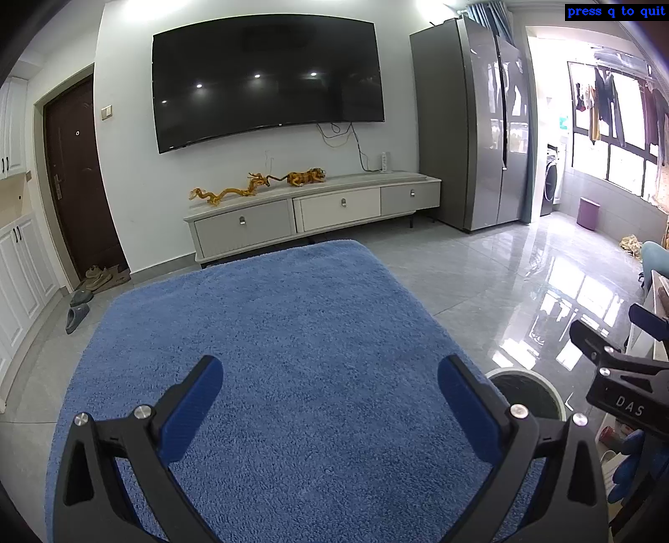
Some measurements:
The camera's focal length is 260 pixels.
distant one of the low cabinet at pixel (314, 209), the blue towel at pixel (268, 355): The low cabinet
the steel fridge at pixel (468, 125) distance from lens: 1.384m
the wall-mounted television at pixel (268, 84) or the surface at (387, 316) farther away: The wall-mounted television at pixel (268, 84)
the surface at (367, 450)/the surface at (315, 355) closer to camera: The surface at (367, 450)
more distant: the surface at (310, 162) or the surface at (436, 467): The surface at (310, 162)
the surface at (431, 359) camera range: 0.271m
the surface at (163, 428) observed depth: 0.054m
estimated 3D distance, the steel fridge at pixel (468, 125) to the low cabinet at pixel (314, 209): 1.277m
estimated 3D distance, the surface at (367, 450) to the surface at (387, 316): 0.190m
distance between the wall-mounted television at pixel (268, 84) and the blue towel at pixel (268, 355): 1.667m
